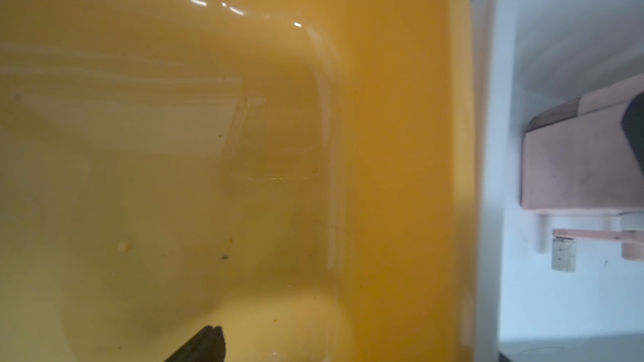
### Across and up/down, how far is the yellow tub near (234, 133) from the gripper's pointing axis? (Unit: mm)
46 millimetres left, 63 millimetres up

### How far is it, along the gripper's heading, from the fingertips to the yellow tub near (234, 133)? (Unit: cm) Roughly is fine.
~5 centimetres

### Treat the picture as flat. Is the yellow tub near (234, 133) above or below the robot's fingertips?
above

